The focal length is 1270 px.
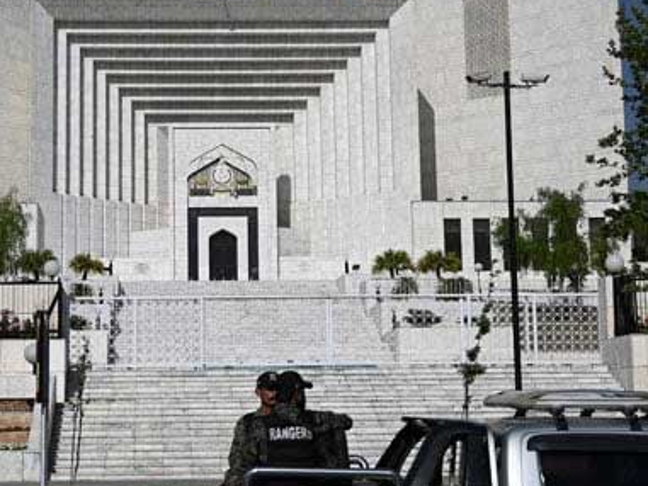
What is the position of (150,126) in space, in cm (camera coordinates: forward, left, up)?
(5687, 781, 524)

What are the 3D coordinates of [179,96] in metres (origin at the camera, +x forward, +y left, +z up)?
(55.69, 6.37, 6.48)

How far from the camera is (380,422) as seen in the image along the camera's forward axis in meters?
22.2

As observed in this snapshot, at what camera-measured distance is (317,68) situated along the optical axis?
5499 centimetres

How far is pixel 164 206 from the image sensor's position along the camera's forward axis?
5662cm

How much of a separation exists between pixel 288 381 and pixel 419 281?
36.4 meters

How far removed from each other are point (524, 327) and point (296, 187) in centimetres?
3179

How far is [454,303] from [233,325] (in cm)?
479

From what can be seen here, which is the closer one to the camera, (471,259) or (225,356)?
(225,356)

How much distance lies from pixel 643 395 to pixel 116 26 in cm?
4638

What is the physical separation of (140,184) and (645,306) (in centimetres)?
3298

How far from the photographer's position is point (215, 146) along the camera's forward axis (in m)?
56.3

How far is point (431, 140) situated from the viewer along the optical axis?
61.5m

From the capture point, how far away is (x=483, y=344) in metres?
26.0

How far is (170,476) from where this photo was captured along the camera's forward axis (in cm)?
2025

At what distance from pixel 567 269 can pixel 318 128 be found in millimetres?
12940

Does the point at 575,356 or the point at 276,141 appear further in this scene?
the point at 276,141

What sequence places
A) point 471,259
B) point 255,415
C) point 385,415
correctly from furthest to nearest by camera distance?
point 471,259 > point 385,415 > point 255,415

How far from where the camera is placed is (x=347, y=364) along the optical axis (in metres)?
24.7

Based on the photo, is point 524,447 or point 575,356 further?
point 575,356

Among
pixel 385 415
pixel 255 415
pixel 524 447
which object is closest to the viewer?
pixel 524 447

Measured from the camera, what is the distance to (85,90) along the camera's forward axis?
2095 inches

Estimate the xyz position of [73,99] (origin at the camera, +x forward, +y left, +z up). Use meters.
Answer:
(52.67, 10.45, 6.01)
